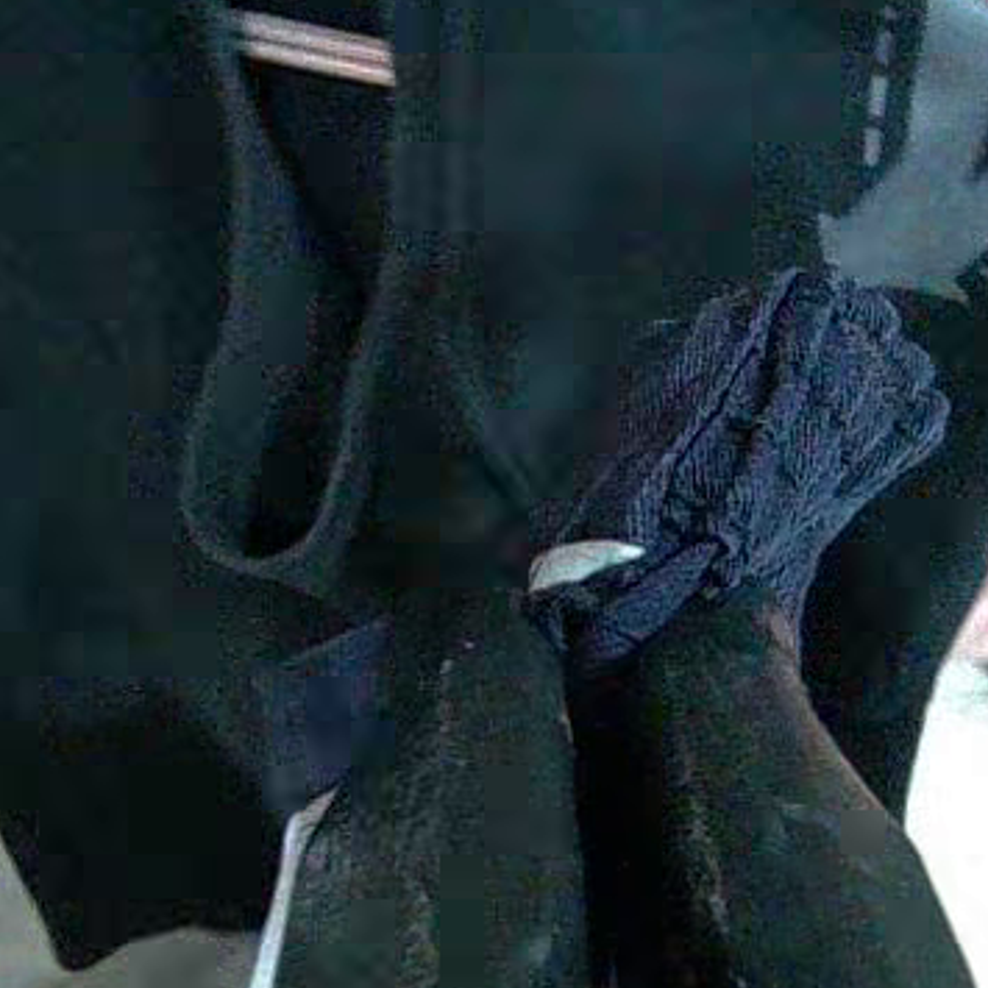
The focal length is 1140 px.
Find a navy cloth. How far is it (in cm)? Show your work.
Location: (777, 410)
Edges: (627, 401), (821, 551)
Size in the image = √((821 − 627)² + (551 − 401)²) = 245 px
Actual size ≈ 2.1 cm
Distance from the camera = focal length × actual size ÷ size in the image = 1140 × 2.1 ÷ 245 = 9.8 cm
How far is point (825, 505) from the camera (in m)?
0.094
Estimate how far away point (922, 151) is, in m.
0.222
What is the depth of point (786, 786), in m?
0.064
